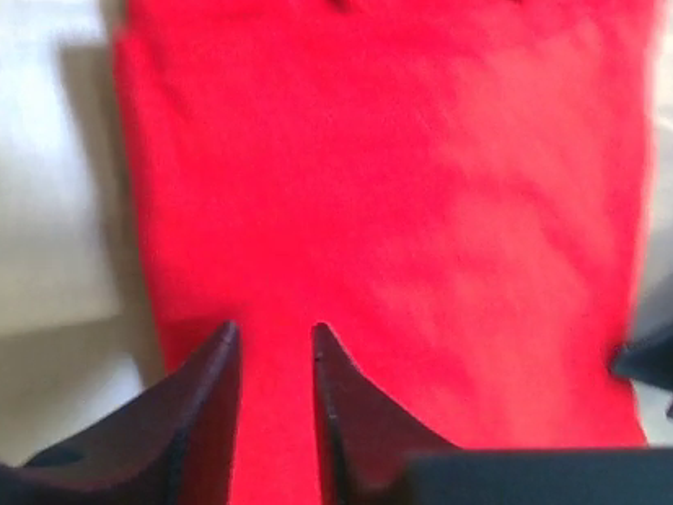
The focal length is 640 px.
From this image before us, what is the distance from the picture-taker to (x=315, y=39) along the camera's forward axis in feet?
0.532

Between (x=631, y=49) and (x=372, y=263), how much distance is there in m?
0.138

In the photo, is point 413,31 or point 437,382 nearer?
point 413,31

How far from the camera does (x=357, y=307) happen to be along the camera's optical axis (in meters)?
0.186

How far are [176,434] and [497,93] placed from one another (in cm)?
16.1

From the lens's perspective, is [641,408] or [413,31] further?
[641,408]

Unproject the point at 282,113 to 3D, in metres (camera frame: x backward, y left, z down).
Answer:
(-0.160, 0.014, -0.035)

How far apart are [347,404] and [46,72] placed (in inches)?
3.62

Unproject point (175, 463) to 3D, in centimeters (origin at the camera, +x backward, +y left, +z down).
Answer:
(-7.3, 1.9, 2.5)

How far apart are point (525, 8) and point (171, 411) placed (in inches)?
6.93

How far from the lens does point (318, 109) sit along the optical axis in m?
0.166

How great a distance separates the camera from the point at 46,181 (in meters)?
0.131

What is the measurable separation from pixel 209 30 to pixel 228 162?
3.0cm

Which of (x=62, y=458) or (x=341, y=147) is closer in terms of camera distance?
(x=62, y=458)

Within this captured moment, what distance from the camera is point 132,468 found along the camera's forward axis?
66mm

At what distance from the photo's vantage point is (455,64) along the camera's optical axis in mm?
192

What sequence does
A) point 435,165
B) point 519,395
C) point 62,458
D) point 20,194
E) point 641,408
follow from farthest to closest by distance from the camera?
point 641,408 > point 519,395 > point 435,165 > point 20,194 > point 62,458

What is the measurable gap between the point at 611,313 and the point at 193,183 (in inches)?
8.12

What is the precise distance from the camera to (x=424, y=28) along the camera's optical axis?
18.3 centimetres

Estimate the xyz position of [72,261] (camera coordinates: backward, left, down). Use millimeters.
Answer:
(-138, 59, 2)

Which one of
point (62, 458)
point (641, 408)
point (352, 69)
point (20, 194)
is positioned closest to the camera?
point (62, 458)

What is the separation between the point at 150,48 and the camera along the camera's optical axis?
0.136m

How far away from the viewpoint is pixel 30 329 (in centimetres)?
13.5
